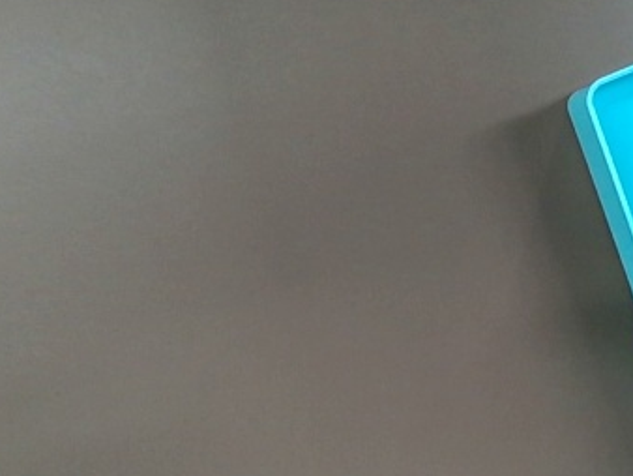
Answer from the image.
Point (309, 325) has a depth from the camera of 20 inches.
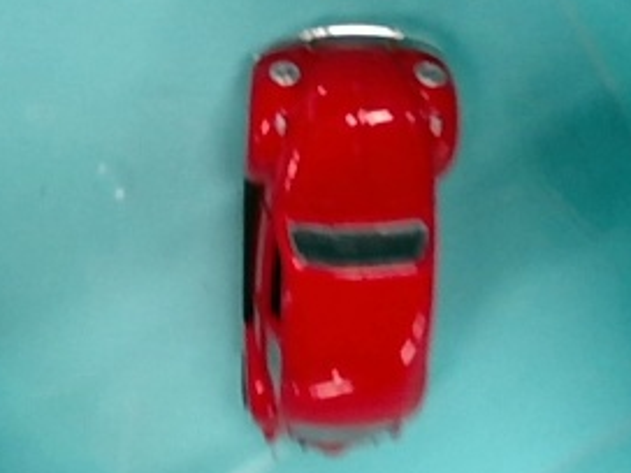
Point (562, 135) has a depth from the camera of 10 inches.
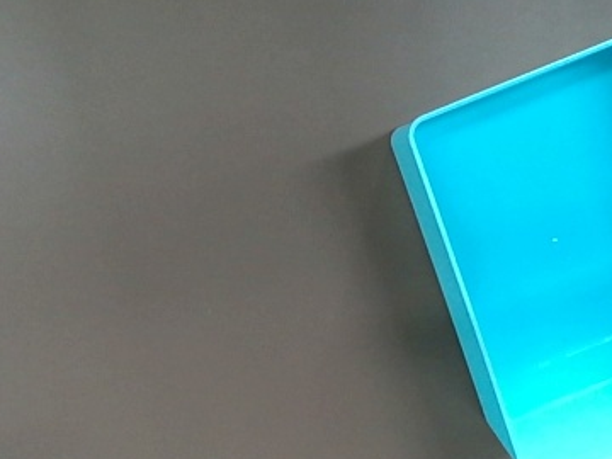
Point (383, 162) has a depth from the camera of 20 inches.
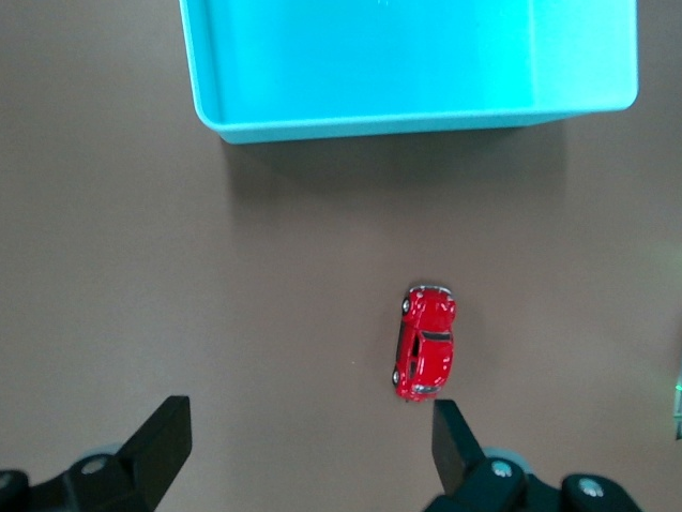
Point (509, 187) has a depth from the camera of 14 inches.
